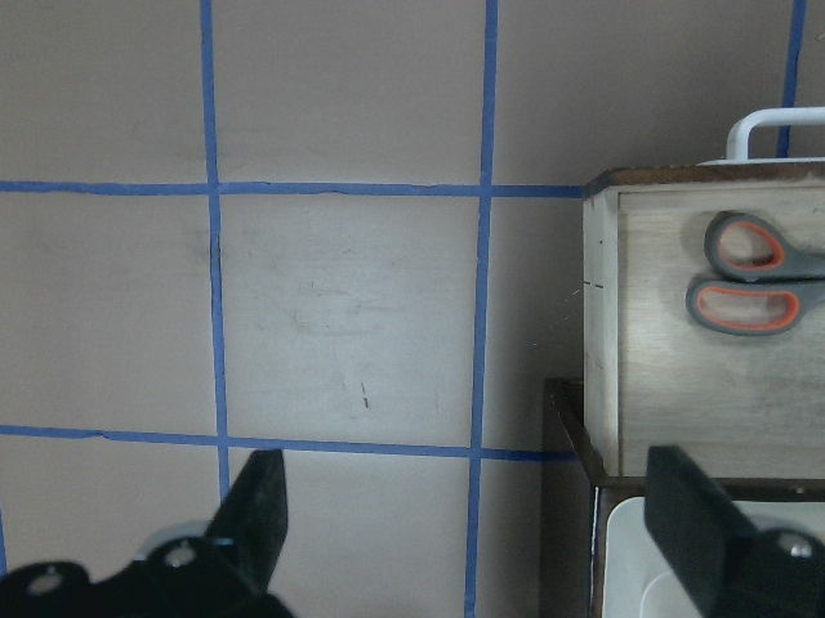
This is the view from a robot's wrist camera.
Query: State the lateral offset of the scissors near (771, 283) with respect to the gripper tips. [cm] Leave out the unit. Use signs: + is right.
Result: 20.7
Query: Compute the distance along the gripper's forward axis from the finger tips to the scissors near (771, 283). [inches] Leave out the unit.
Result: 9.4
